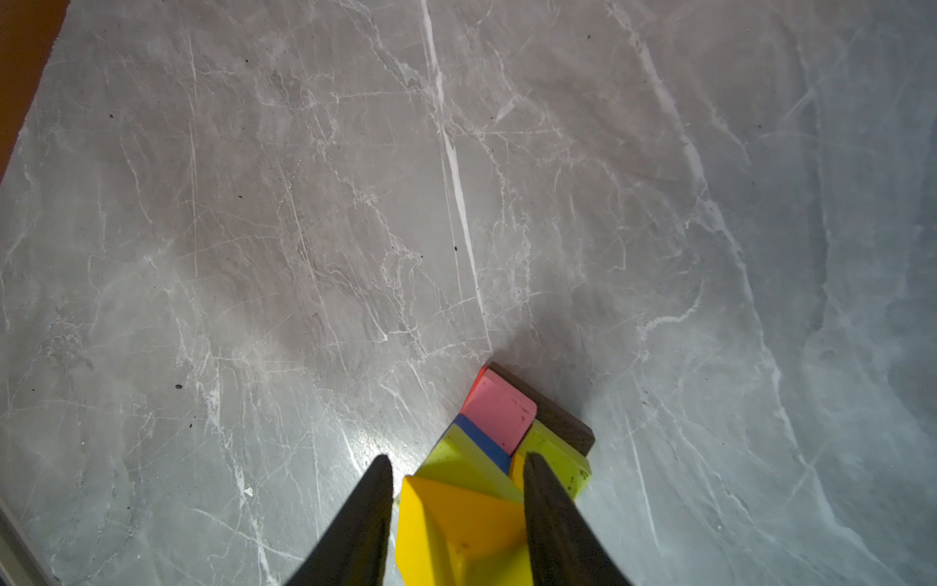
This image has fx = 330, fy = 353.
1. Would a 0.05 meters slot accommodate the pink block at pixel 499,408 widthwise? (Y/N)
Y.
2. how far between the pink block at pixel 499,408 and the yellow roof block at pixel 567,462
Around 0.036 meters.
